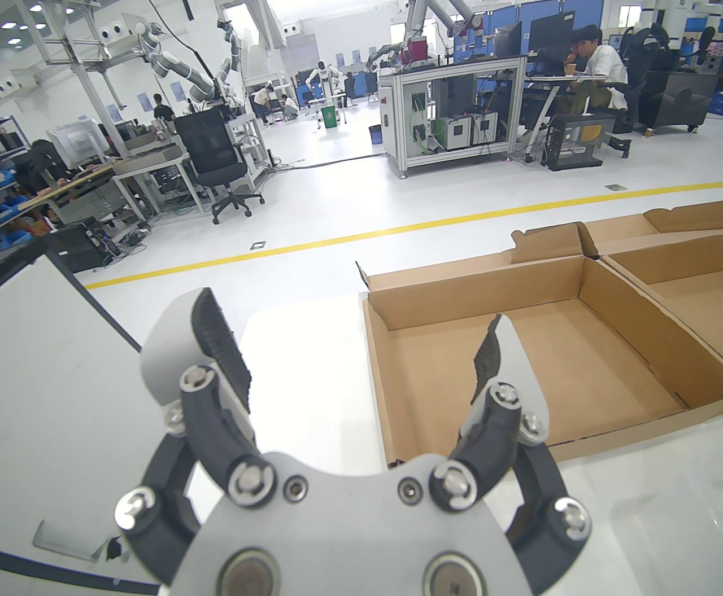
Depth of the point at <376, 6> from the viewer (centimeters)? Somewhere near 430.1 centimeters.
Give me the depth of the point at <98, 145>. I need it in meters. The camera is 2.991 meters from the point at <98, 145>.
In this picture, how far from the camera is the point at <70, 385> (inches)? About 15.1 inches from the camera.
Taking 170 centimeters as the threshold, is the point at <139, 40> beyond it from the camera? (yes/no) Yes.
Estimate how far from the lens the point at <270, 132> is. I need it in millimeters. Around 5472 millimeters.
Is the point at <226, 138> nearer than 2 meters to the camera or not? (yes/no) No.
